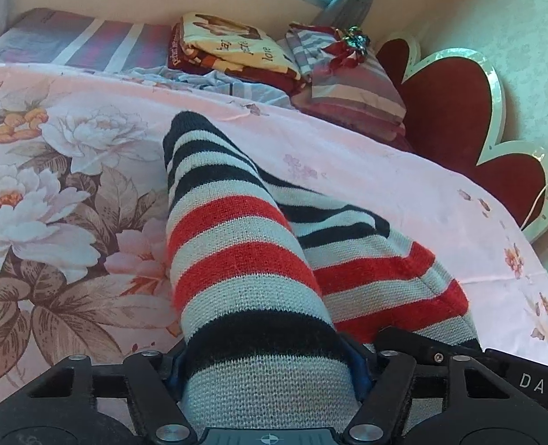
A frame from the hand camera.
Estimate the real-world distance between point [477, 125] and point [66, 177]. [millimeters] Somewhere around 1449 millimeters.
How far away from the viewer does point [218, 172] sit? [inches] Roughly 7.4 inches from the viewpoint.
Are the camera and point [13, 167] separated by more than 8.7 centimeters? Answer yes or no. Yes.
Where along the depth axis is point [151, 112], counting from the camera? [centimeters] 32.5 centimeters or so.
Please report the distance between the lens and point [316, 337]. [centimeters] Estimated at 11.0 centimeters.
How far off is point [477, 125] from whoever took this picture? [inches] Maybe 46.2 inches.
